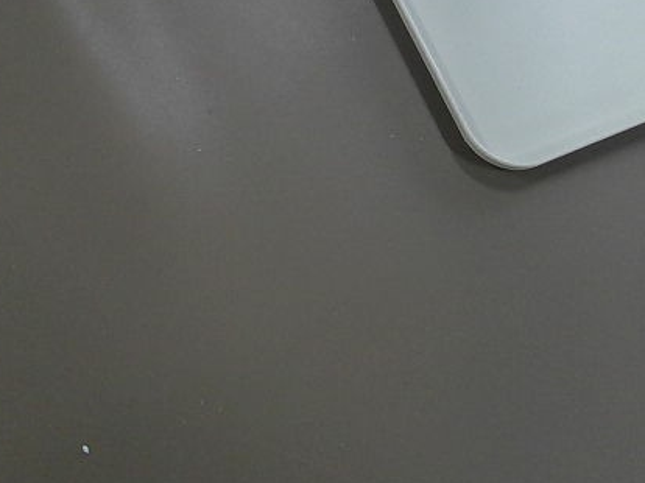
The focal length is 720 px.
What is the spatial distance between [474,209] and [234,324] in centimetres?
15.1

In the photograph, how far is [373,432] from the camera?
36.5 centimetres

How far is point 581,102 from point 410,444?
0.236 m

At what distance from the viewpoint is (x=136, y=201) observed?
377 mm

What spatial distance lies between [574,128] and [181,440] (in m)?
0.289

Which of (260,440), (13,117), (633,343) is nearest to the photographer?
(260,440)

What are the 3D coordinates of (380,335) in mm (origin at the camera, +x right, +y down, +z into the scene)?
(31, 49, 380)

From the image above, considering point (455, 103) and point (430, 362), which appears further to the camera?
point (455, 103)

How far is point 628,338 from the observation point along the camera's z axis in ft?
1.332

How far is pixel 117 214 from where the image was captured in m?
0.374

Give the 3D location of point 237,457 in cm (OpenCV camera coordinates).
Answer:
(-4.0, 10.3, 35.0)

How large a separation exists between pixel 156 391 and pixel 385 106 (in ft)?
0.663

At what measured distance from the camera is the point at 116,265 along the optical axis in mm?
366

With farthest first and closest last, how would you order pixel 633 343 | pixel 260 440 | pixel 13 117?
pixel 633 343 → pixel 13 117 → pixel 260 440

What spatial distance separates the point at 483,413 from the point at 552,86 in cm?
20.7

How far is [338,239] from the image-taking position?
0.391 m

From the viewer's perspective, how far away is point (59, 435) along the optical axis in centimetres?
33.9

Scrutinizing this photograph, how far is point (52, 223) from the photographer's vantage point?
0.366 metres

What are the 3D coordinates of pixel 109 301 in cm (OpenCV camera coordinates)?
(-10.4, 2.9, 36.0)

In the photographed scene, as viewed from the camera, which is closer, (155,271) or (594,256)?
(155,271)

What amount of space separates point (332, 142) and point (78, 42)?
0.148 m

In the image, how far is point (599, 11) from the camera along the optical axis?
470mm

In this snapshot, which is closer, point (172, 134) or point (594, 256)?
point (172, 134)
